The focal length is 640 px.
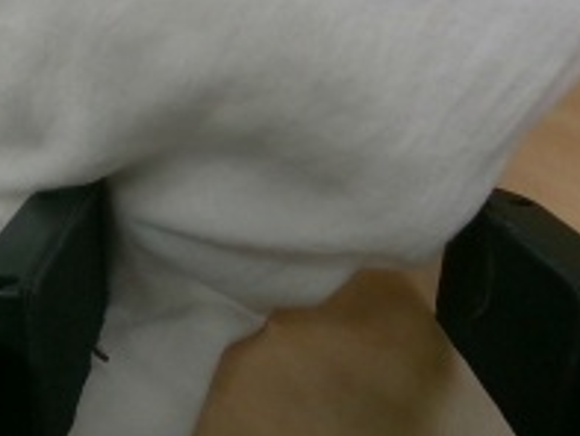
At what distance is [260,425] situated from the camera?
108mm

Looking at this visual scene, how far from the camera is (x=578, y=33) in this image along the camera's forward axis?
0.265 ft

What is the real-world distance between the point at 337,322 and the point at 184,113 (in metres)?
0.056

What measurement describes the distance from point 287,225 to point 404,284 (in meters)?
0.046

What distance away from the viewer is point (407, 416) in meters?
0.117

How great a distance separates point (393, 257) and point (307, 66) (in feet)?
0.094

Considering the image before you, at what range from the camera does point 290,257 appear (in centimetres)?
9.1

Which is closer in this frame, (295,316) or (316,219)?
(316,219)

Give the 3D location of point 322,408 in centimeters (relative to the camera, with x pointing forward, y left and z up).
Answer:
(11.6, -0.5, -3.4)

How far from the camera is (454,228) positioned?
8.7 cm

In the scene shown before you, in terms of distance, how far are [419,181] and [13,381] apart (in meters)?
0.054

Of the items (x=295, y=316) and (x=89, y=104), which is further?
(x=295, y=316)

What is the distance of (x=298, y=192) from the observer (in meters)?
0.087

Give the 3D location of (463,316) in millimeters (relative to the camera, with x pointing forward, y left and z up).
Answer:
(94, -24, -14)

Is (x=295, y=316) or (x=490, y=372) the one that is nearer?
(x=490, y=372)

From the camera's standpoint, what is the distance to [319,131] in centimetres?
8.2

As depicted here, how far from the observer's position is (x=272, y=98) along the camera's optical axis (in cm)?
8.0

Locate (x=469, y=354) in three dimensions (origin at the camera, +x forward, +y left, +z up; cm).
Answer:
(9.3, -2.5, -1.9)

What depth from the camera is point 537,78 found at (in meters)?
0.081

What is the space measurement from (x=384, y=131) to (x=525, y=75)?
1.8 cm
